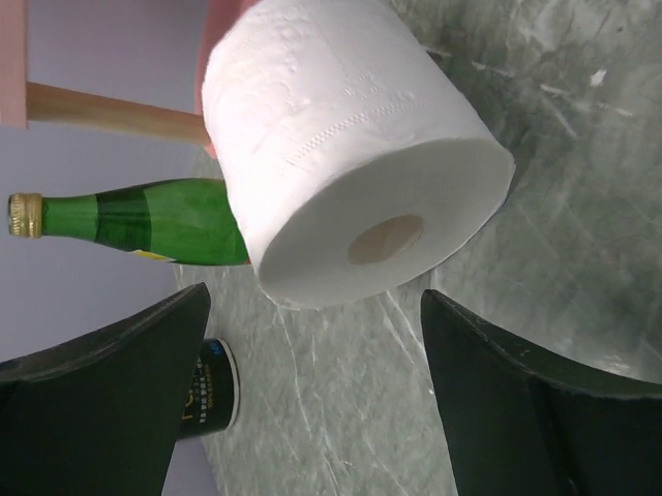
- To push the green bottle at pixel 178,221 aside, should the gripper travel along the right or left part of the frame?
- left
- To shrink the gap between the white paper-towel roll and the green bottle at pixel 178,221, which way in the picture should the white paper-towel roll be slid, left or right?
- left
